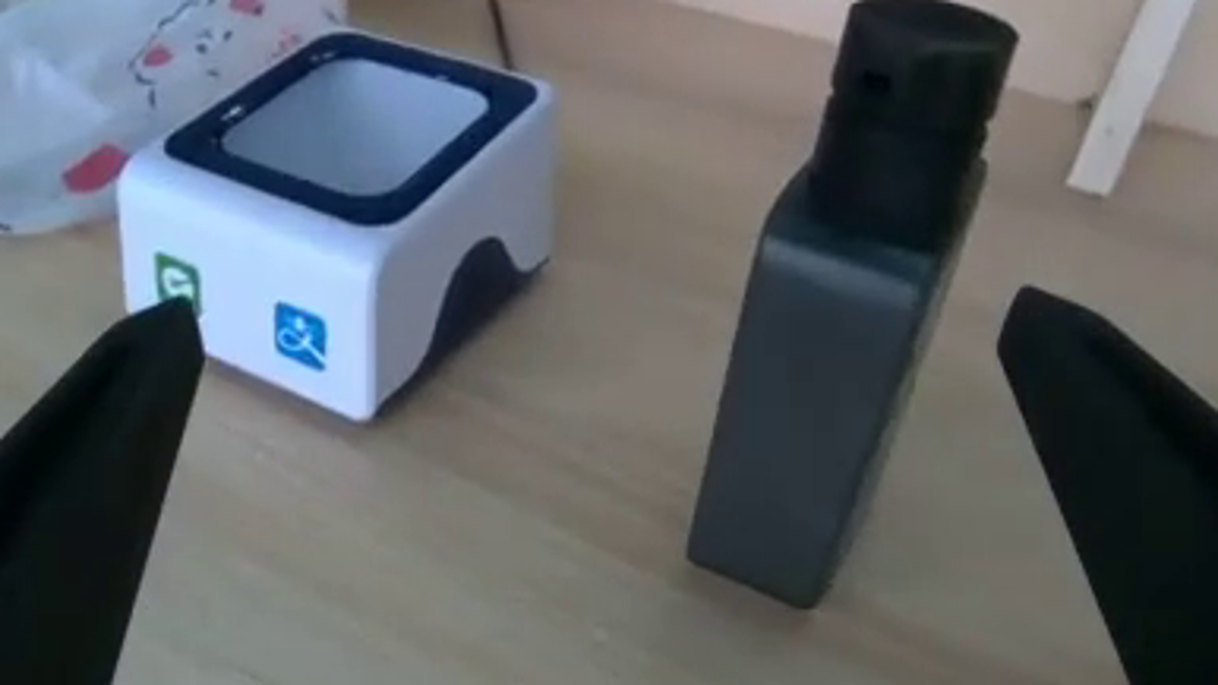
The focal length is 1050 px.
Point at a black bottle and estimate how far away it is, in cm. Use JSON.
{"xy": [856, 257], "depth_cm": 20.1}
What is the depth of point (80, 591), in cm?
8.8
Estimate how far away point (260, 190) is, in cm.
29.4
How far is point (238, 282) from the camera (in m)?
0.300
